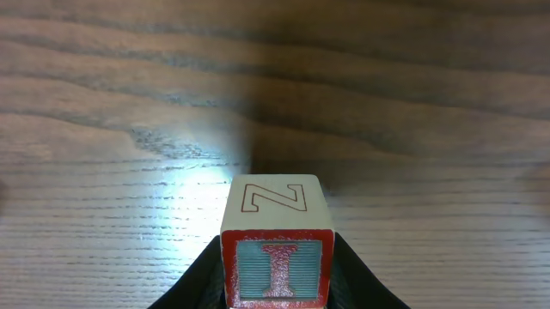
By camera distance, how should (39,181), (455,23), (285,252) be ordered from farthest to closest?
1. (39,181)
2. (455,23)
3. (285,252)

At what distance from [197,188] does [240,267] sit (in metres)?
0.05

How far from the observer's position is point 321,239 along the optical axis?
0.240ft

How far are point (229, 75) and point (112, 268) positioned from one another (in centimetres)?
10.3

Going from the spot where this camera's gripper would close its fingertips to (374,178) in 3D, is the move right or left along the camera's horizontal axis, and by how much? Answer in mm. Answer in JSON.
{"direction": "right", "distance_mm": 41}

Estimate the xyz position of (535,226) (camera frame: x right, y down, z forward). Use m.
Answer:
(0.110, 0.030, 0.115)

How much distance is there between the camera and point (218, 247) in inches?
3.18

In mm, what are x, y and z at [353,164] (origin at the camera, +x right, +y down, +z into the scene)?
(32, 4, 110)

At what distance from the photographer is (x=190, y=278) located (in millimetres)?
64

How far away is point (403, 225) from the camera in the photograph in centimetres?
11.7

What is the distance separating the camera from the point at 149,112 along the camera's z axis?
4.18 inches

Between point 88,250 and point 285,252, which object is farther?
point 88,250

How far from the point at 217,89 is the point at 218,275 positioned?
6.4 centimetres

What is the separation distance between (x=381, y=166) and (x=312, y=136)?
0.03m

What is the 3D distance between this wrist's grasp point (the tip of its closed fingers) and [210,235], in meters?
0.04

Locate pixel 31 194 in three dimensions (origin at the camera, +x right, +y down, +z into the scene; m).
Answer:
(-0.103, 0.018, 0.117)

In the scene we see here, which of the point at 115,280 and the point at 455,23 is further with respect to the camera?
the point at 115,280

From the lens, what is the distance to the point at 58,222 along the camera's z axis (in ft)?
0.40

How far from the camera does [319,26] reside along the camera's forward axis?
0.315ft

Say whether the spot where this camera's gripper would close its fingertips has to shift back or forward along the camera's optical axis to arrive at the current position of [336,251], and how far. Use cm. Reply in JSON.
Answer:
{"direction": "back", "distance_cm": 1.8}

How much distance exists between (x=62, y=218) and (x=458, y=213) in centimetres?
16.9

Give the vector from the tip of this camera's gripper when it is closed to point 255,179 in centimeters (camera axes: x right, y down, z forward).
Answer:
(-0.6, -2.6, 0.0)

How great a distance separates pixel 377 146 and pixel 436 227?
0.05 meters

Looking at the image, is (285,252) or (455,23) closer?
(285,252)

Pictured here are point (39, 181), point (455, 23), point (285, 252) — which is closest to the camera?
point (285, 252)

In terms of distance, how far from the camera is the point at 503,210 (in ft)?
0.37

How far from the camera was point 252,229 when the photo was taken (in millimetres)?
72
